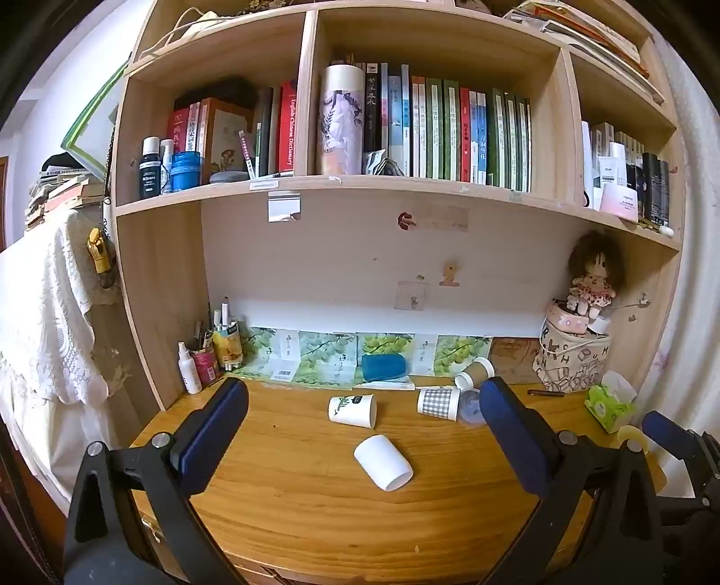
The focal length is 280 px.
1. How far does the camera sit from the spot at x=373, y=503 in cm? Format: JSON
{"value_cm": 35.0}
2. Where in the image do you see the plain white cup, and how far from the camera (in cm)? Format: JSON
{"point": [383, 461], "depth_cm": 38.4}
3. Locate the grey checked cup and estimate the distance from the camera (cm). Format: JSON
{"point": [438, 402], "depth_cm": 52.2}
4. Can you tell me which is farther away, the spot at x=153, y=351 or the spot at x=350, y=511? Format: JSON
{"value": "spot at x=153, y=351"}
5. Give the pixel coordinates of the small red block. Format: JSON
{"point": null}
